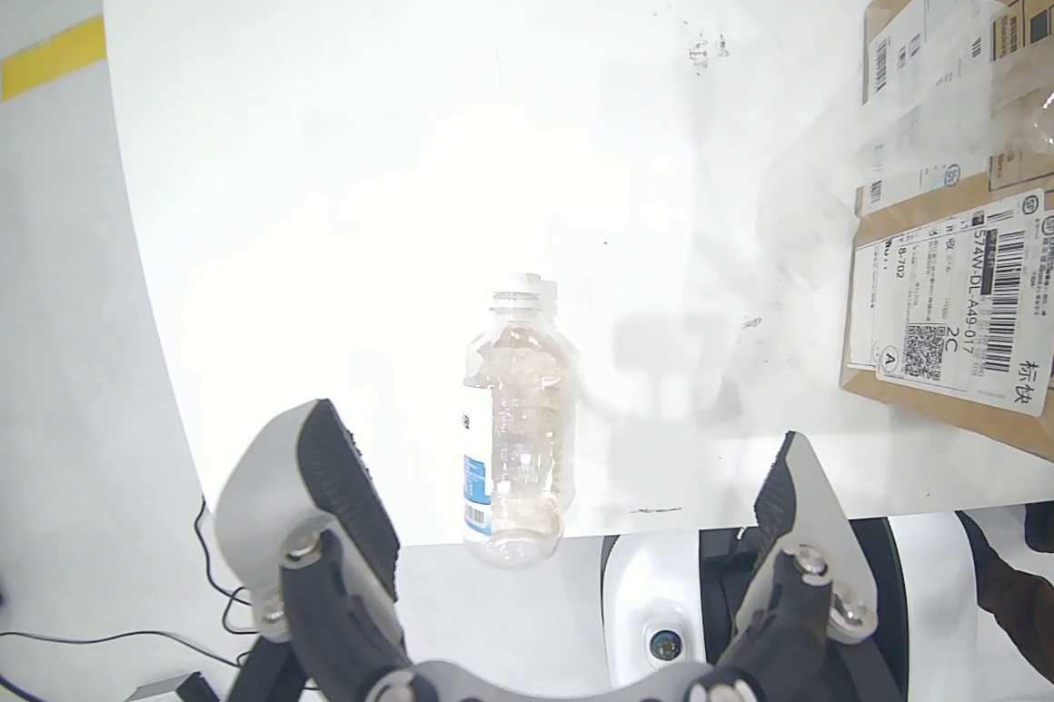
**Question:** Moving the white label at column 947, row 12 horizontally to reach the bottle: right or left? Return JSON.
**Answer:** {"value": "left"}

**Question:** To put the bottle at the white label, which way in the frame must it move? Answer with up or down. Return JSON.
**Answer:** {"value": "up"}

